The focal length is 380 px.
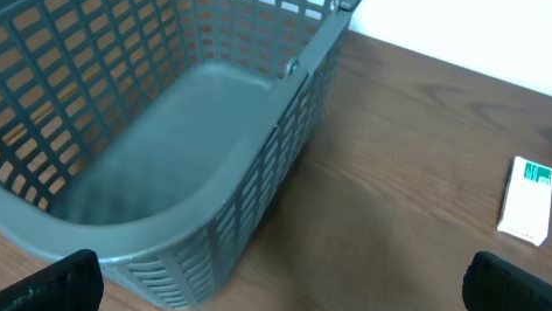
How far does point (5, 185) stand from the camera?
1.313 ft

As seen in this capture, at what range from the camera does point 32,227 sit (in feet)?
0.601

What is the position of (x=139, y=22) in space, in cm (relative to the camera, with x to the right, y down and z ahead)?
(-18.0, -17.5, 49.2)

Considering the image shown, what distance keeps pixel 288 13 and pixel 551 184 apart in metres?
0.430

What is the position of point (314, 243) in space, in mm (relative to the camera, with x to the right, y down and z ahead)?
(48, 110, 480)

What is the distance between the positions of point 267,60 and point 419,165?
283mm

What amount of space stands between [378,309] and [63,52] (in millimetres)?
453

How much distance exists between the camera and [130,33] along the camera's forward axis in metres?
0.488

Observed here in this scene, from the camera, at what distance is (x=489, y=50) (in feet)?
2.166

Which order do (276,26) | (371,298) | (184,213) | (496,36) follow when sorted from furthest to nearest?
(496,36)
(276,26)
(371,298)
(184,213)

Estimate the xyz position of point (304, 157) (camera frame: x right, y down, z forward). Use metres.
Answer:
(0.041, 0.002, 0.561)

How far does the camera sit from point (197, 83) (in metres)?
0.628

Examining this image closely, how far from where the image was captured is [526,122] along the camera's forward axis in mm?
616

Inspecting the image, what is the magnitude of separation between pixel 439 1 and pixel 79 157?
62.1cm

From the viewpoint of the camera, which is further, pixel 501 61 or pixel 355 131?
pixel 501 61

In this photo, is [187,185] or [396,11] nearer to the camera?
[187,185]

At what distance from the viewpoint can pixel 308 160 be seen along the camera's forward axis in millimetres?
557

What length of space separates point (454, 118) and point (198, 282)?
49.0 cm

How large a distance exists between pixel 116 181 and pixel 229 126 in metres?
0.175

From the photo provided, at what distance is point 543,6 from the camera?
572 millimetres

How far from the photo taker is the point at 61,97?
0.437m

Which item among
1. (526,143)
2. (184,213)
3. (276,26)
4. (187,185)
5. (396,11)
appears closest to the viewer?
(184,213)

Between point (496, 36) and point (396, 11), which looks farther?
point (396, 11)
